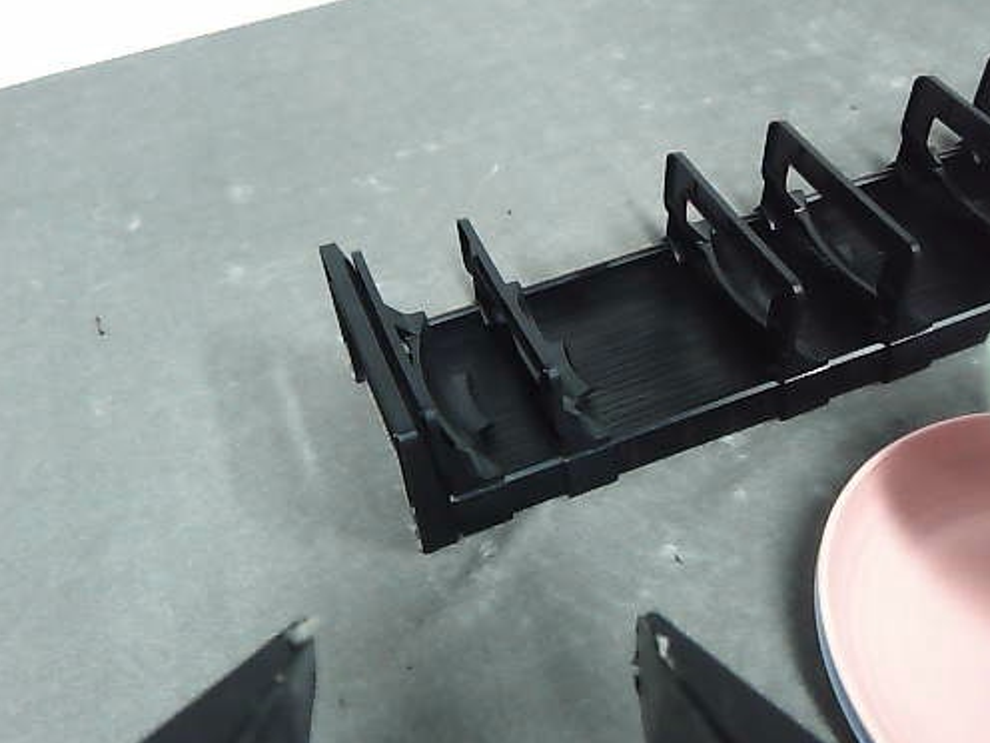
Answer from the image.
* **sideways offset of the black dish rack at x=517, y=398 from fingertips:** 18 mm right
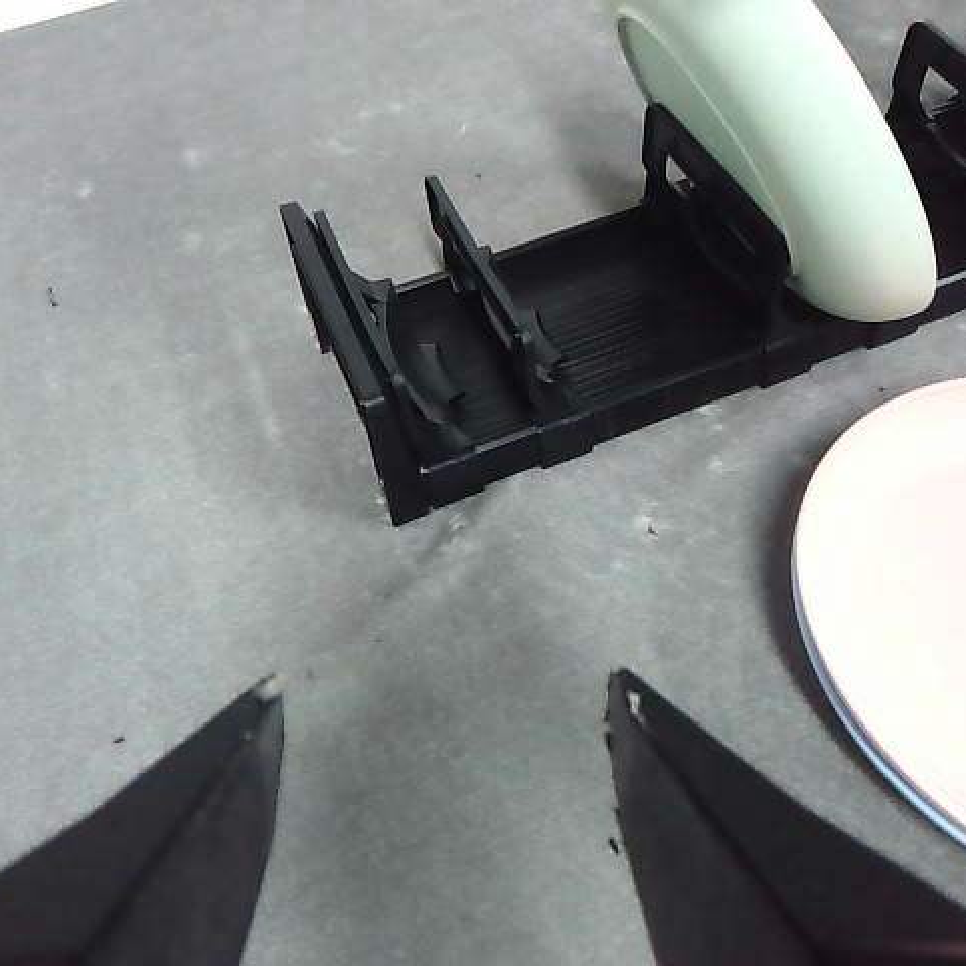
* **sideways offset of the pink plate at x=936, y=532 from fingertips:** 184 mm right
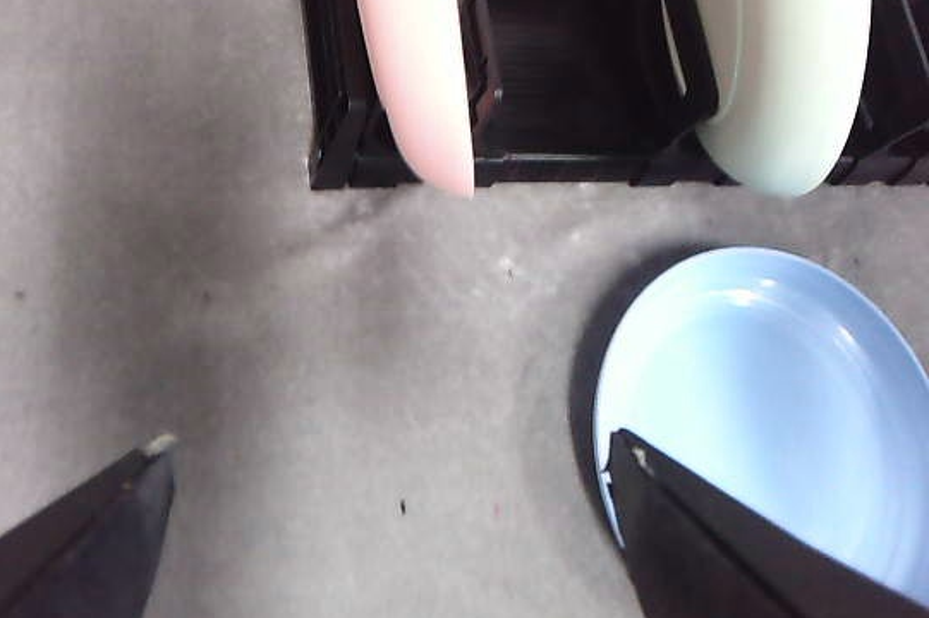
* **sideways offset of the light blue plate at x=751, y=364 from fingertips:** 181 mm right
